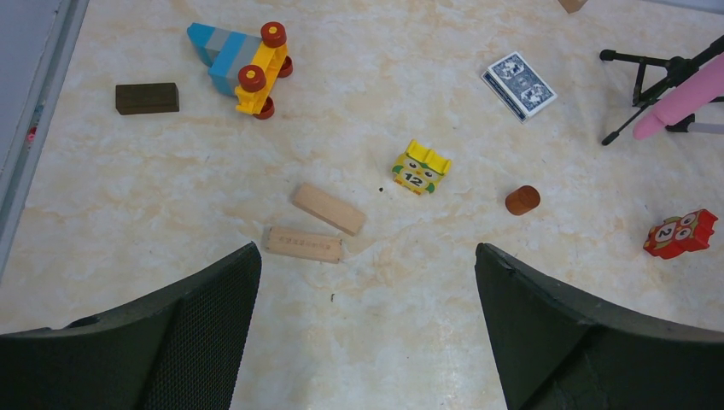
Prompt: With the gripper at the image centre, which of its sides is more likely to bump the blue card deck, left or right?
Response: Right

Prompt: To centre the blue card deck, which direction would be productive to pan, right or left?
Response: Right

